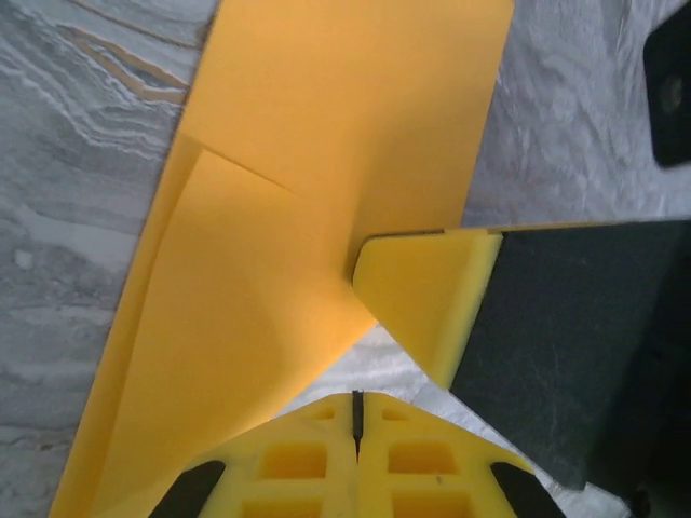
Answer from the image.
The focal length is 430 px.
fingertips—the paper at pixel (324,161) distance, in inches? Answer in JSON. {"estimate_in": 2.5}
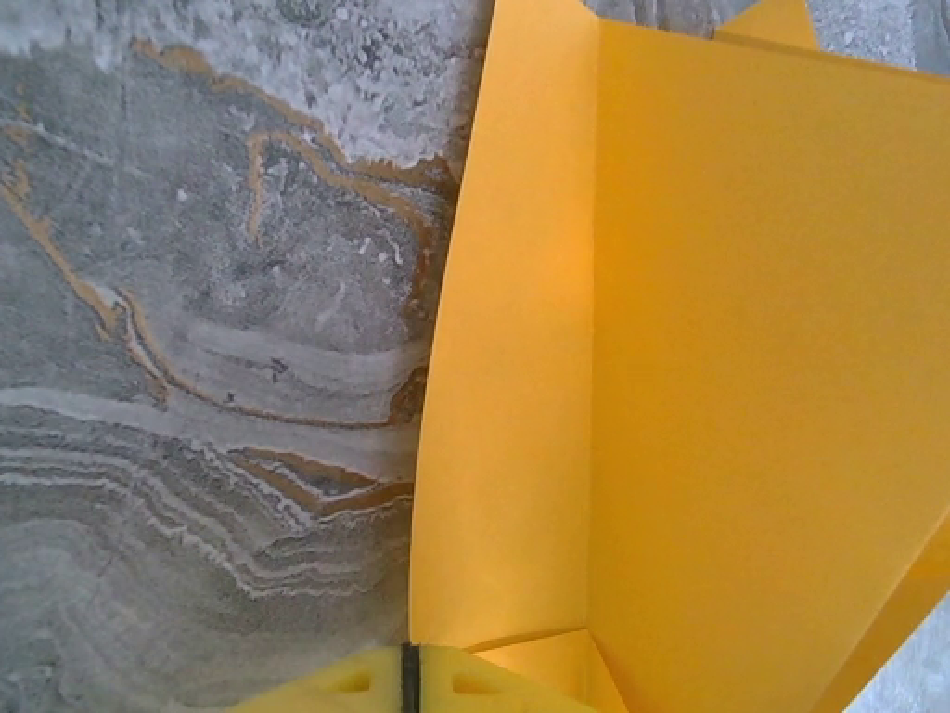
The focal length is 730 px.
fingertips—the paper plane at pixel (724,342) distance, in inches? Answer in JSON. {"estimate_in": 2.6}
